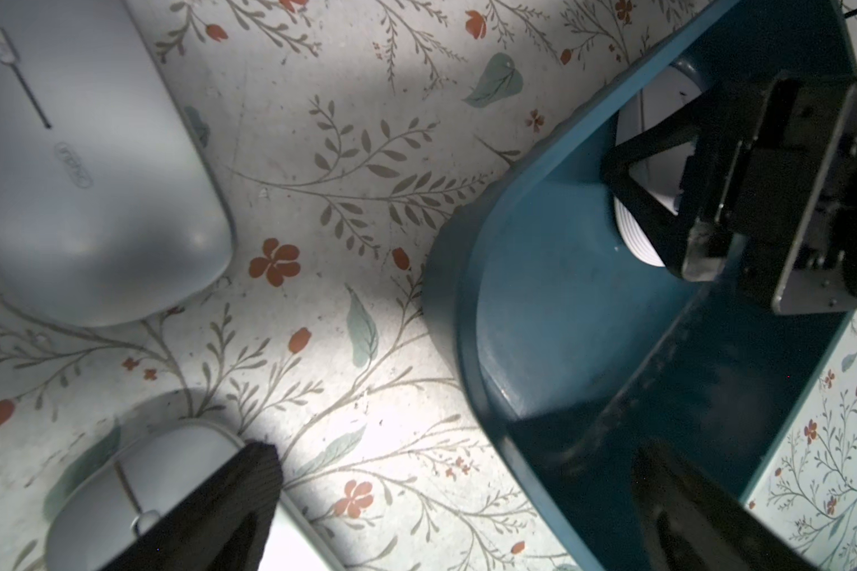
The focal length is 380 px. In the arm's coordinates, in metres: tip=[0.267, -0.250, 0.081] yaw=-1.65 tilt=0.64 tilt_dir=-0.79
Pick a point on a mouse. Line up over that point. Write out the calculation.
Mouse: at (61, 163)
Spot straight below the gripper: (380, 376)
Gap right in the image: about -0.089 m
Gap up in the image: about 0.071 m
Image right, in the arm's axes = (cos(yaw), sin(yaw)) = (cos(-1.65), sin(-1.65)) = (-0.079, -0.997)
Image up, in the arm's axes = (-sin(yaw), cos(yaw)) = (0.997, -0.079)
Move = gap right * image right + gap up * image up = -0.089 * (-0.079, -0.997) + 0.071 * (0.997, -0.079) = (0.078, 0.083) m
Target = tip + move = (0.267, -0.250) + (0.078, 0.083) = (0.345, -0.167) m
Length of the move = sqrt(0.078^2 + 0.083^2) = 0.114 m
Lined up before moving (within 0.02 m)? 0.114 >= 0.02, so no
